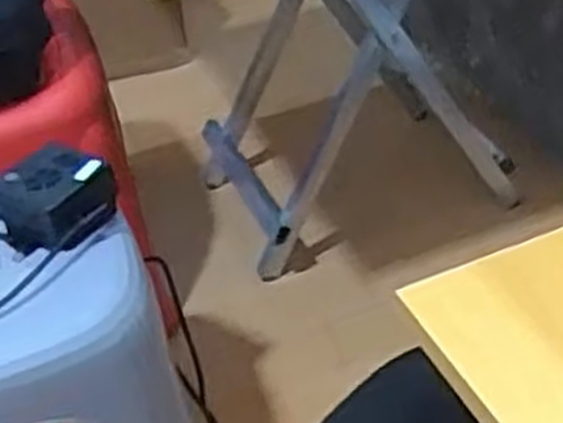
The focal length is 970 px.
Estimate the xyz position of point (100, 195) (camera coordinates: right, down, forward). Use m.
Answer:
(-0.152, -0.015, 0.837)

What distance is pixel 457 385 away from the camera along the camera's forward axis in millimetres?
412

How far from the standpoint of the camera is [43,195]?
0.85 metres

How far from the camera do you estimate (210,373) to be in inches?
44.70

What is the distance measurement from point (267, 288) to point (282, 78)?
55.5 cm

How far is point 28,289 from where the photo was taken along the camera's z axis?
798 mm

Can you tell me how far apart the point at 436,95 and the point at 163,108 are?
1.669ft

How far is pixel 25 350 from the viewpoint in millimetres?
743

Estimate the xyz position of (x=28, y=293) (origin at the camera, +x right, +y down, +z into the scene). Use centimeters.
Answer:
(-19.8, 6.3, 79.5)

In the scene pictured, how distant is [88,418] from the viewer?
0.77 meters

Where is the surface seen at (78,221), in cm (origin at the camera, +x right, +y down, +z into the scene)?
(-16.9, 0.7, 83.6)

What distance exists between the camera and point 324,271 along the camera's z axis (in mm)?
1231

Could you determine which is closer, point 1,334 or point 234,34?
point 1,334

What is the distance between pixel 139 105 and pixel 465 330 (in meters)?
1.37

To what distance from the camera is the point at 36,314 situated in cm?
77.3

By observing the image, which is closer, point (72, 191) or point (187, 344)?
point (72, 191)

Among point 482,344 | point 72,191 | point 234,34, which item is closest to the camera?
point 482,344

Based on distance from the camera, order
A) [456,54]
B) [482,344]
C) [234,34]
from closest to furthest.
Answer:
[482,344], [456,54], [234,34]

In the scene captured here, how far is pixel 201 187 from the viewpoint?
142.1cm

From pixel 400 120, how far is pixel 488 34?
0.20 m

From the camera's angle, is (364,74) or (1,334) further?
(364,74)

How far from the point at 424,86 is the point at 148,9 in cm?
49.5

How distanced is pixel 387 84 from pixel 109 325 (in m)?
0.84
